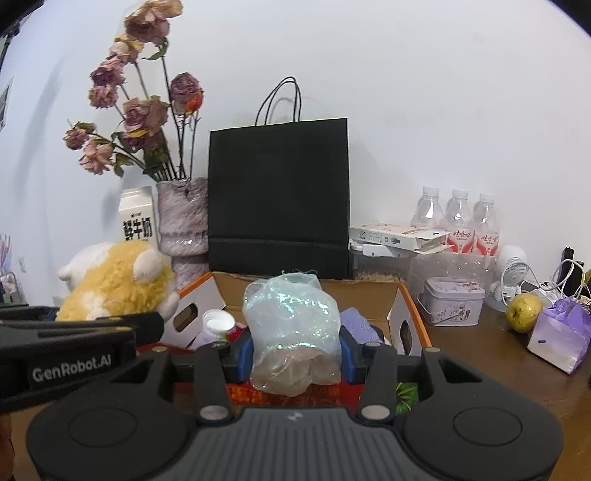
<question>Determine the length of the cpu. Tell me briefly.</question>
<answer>This photo doesn't show any cpu.</answer>
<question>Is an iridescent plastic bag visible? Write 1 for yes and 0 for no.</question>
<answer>1</answer>
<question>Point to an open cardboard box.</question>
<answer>x=369, y=288</answer>
